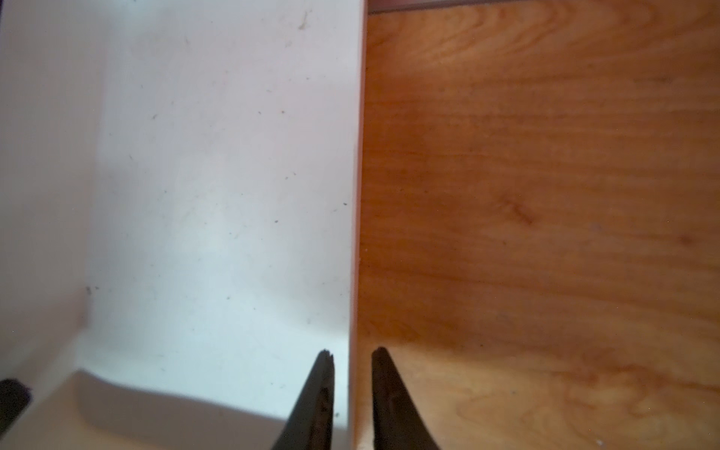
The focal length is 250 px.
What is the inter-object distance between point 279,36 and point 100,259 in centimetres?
14.6

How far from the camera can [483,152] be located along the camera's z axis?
114 mm

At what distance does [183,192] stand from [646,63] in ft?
0.702

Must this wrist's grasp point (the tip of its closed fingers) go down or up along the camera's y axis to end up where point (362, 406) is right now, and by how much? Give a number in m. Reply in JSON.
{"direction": "down", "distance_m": 0.029}

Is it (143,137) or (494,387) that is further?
(143,137)

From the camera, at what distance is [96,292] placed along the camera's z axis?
137mm

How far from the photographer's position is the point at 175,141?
0.132 meters

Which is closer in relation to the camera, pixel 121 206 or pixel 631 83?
pixel 631 83

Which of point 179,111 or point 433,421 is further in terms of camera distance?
point 179,111

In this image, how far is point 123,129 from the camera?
0.139 meters

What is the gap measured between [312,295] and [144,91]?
138 mm

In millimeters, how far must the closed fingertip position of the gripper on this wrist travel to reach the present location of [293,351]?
39

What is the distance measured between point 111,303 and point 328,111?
14.9cm

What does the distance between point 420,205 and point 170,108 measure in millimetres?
138

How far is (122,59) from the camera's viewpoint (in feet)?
0.464

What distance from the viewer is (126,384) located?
134 mm

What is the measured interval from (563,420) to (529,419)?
0.47 inches

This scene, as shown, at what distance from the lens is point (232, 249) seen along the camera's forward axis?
12.4 cm

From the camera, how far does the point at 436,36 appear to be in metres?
0.123

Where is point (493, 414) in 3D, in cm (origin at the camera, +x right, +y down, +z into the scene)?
(5.9, 7.5, 10.4)

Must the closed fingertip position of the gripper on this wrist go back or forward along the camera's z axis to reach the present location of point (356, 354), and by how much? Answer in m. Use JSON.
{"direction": "forward", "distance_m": 0.023}

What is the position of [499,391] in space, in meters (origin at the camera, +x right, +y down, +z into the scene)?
(0.061, 0.067, 0.105)

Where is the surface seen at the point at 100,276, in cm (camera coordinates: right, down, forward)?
(-13.7, 2.9, 13.7)

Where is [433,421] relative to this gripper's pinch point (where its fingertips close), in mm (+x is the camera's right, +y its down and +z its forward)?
(35, 31, 14)

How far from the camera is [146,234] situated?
133mm
